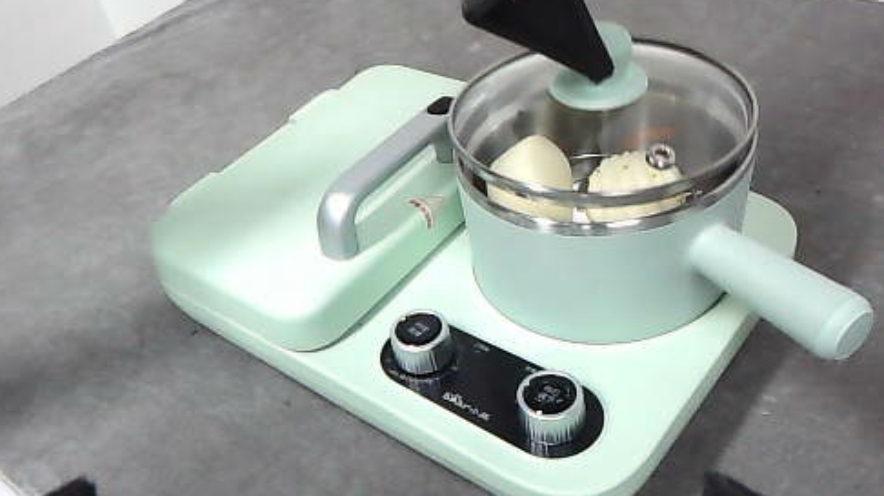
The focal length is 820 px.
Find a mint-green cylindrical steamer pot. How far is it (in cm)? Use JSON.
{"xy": [599, 277], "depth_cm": 41.4}
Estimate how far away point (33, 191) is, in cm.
77.7
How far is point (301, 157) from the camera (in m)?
0.57
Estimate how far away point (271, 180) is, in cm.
55.9
